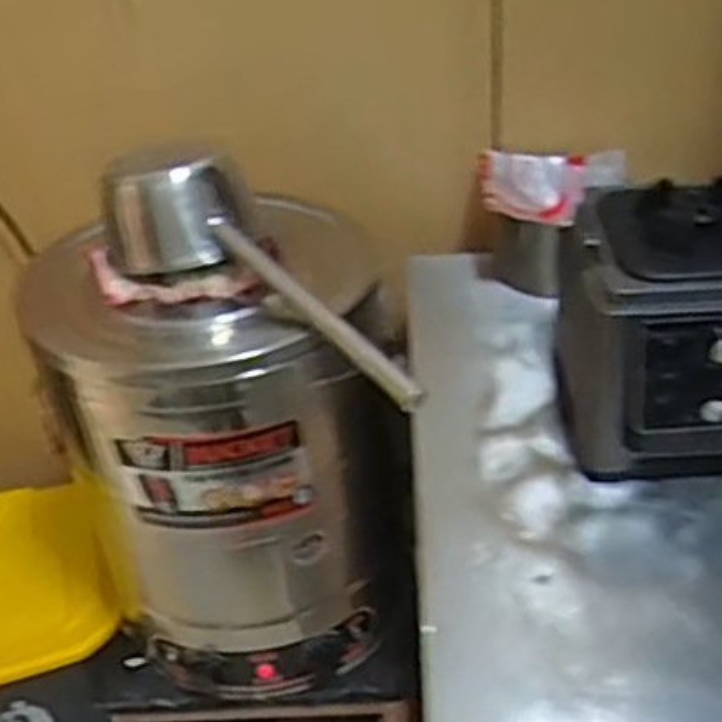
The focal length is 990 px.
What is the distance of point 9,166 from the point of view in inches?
51.38

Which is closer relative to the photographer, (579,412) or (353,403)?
(579,412)

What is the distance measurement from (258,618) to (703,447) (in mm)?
581

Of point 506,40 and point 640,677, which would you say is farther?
point 506,40

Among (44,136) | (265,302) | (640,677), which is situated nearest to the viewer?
(640,677)

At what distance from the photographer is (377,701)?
118.2 cm

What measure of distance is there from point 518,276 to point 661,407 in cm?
34.7

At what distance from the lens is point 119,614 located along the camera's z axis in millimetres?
1244

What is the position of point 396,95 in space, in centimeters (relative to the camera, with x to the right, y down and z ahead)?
(4.8, -32.3, 127.2)

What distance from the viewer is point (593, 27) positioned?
1143 millimetres

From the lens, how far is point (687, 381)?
34.22 inches

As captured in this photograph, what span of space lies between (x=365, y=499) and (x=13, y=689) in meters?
0.536

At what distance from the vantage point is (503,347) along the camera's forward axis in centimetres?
114.6

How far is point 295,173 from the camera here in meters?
1.328

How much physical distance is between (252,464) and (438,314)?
0.979 ft

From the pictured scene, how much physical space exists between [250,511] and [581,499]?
0.345 meters

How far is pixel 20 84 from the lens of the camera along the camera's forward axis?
1.259 meters

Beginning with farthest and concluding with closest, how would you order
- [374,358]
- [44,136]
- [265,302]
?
[44,136] > [265,302] > [374,358]

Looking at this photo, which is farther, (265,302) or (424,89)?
(424,89)

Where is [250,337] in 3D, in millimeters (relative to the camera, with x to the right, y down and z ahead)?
(-115, -22, 1082)

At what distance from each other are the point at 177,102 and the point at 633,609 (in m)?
0.848

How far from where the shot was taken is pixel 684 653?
747mm

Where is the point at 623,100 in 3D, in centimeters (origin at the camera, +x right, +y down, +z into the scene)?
(31.4, -30.8, 119.7)
